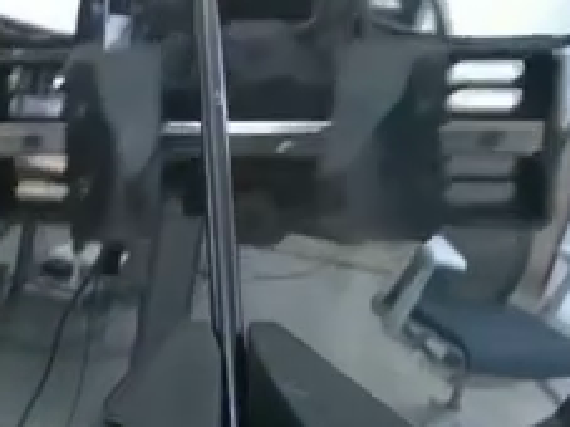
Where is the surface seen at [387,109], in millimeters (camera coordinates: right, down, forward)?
(29, -31, 246)

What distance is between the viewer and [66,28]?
6.390 ft

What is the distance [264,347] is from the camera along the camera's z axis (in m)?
0.096

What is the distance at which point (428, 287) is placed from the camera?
104.58 inches

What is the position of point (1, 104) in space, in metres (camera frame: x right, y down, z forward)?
(-0.095, -0.036, 0.261)

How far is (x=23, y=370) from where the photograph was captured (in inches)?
92.95

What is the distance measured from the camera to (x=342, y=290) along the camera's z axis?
3.981 m

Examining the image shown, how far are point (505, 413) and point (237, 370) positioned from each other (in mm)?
3099

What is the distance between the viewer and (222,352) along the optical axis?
0.094 m

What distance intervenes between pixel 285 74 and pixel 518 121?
0.072 metres

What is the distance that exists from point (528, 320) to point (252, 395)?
2.833 metres

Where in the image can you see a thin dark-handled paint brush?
(217,257)

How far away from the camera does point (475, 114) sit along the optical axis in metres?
0.254

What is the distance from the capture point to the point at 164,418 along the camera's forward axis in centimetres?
7.5
